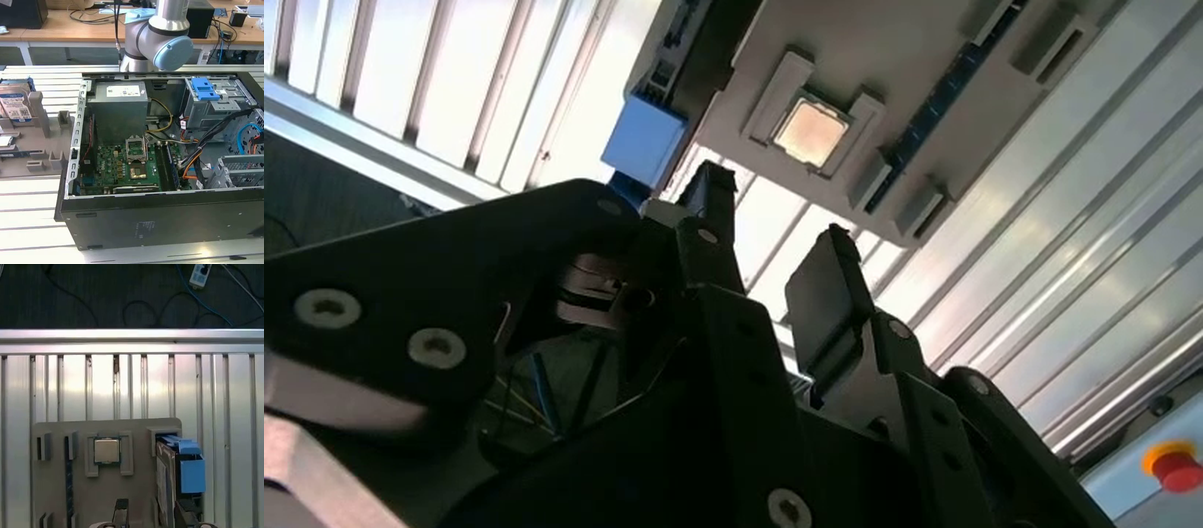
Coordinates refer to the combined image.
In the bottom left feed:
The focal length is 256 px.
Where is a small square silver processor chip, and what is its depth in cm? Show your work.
Pixel: (106, 450)
Opposite edges: (94, 451), (119, 451)
Apparent span = 119 − 94 = 25 px
True span ≈ 3.4 cm
Distance = focal length × true span ÷ apparent span = 256 × 3.4 ÷ 25 = 34.8 cm
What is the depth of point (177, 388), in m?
0.370
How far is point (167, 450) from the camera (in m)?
0.236
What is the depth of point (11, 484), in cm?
35.7
